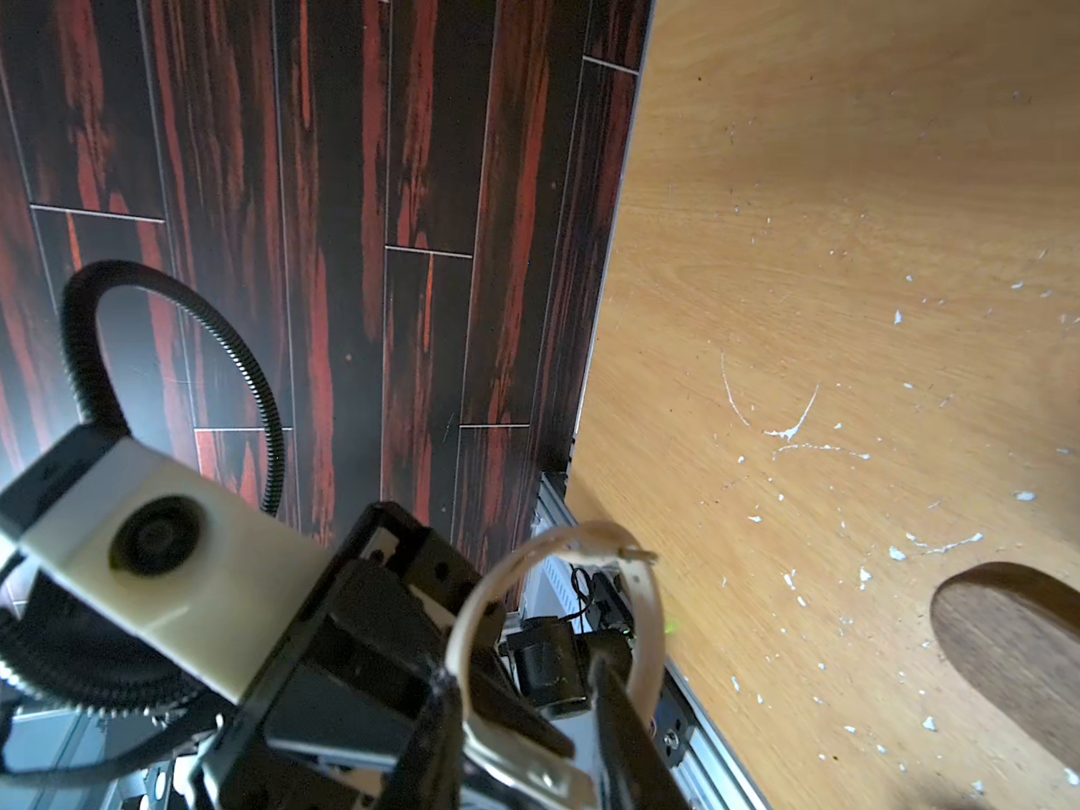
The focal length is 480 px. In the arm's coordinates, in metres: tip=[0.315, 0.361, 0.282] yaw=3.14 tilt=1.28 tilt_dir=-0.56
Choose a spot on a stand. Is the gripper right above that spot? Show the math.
Stand: pixel (1067, 670)
Where the gripper would land: (1061, 608)
Offset right in the picture ~ 0.001 m
Offset up in the picture ~ -0.018 m
Picture right, in the arm's axes = (cos(yaw), sin(yaw)) = (cos(3.14), sin(3.14)) = (-1.000, 0.002)
Picture up, in the arm's axes = (-sin(yaw), cos(yaw)) = (-0.002, -1.000)
Move = offset right * picture right + offset up * picture up = 0.001 * (-1.000, 0.002) + (-0.018) * (-0.002, -1.000) = (-0.001, 0.018) m
New position = tip + move = (0.315, 0.361) + (-0.001, 0.018) = (0.314, 0.379) m
Length of the move = sqrt((-0.001)**2 + 0.018**2) = 0.018 m
Lined up (within 0.02 m)? 0.018 < 0.02, so yes
